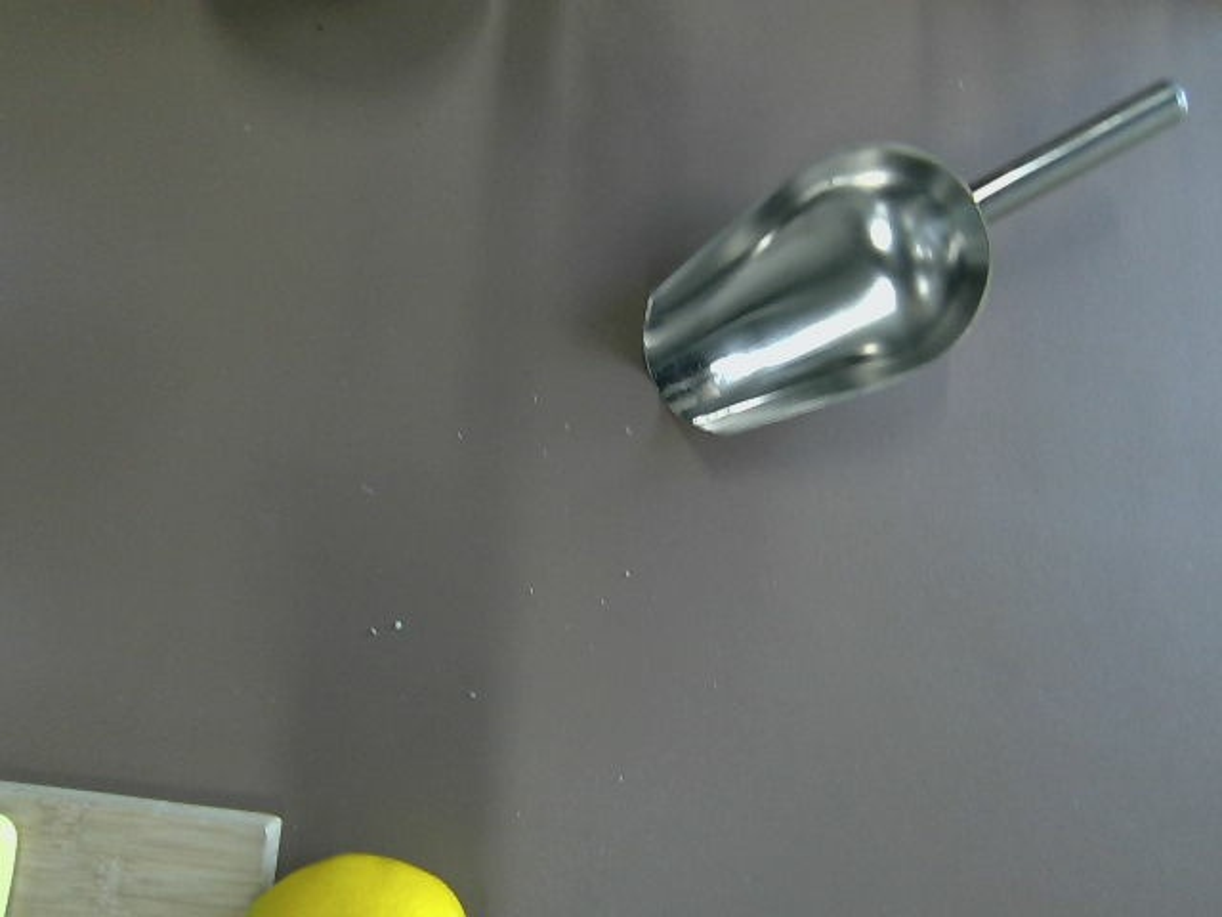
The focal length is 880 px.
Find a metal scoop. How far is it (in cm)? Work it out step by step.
Pixel: (850, 277)
Opposite edges: (653, 379), (1184, 97)
Size in the image = √((1184 - 653)² + (379 - 97)²) = 601 px
Real size ≈ 24.4 cm
Distance from the camera = focal length × real size / size in the image = 880 × 24.4 / 601 = 35.7 cm
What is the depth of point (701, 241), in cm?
40.7
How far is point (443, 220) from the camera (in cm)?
40.6
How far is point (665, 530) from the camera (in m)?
0.394
